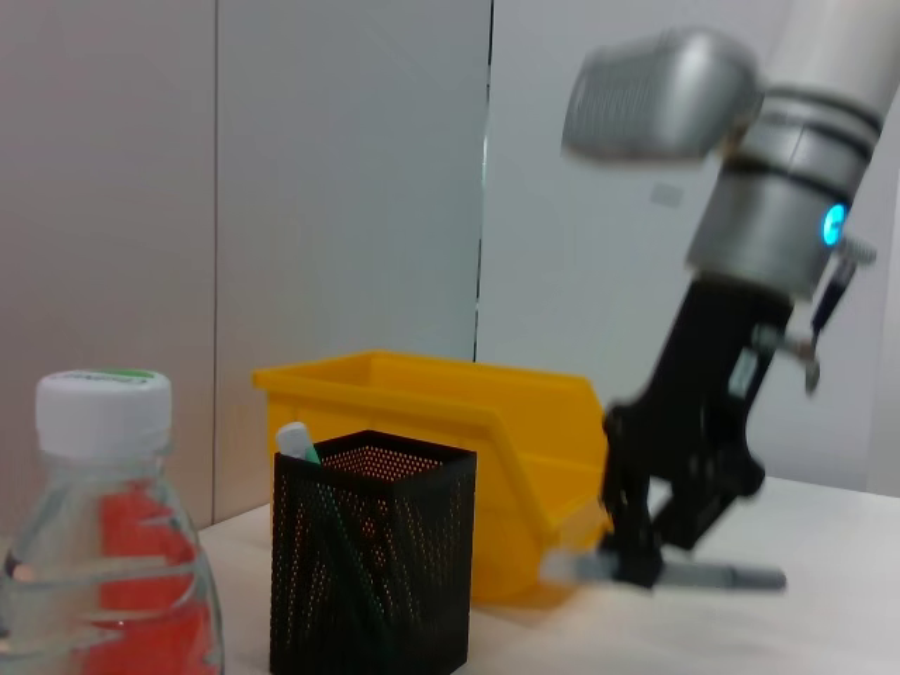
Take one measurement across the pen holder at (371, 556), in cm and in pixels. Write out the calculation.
Physical span ≈ 9.7 cm
Edges: (272, 552), (471, 556)
Span in pixels = √((471 - 272)² + (556 - 552)²) = 199 px
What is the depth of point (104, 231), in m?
0.510
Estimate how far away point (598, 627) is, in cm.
48.2
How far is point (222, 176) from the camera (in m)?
0.588
